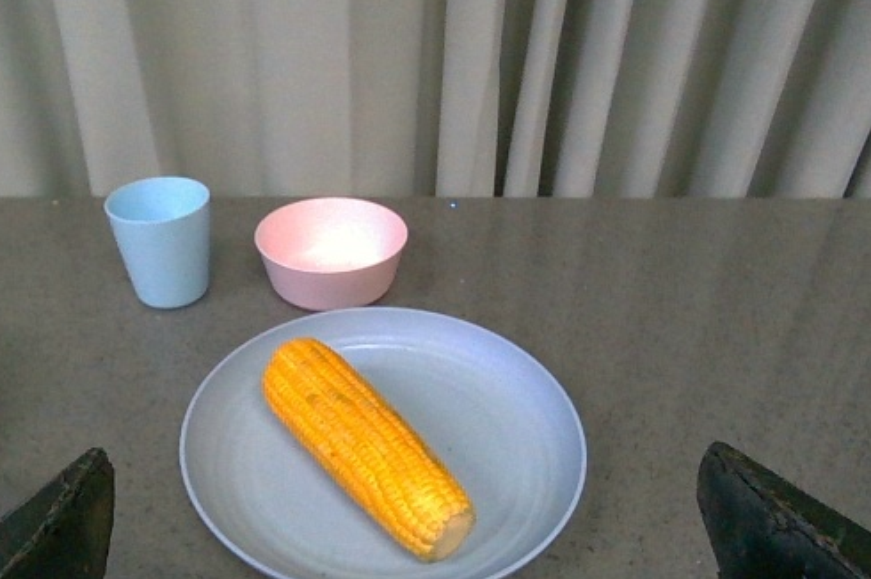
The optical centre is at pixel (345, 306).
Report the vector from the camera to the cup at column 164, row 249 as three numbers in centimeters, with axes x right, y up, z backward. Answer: (-13.1, 4.1, -51.1)
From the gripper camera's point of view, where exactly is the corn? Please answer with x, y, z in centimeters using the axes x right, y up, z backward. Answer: (-0.6, -5.8, -38.3)
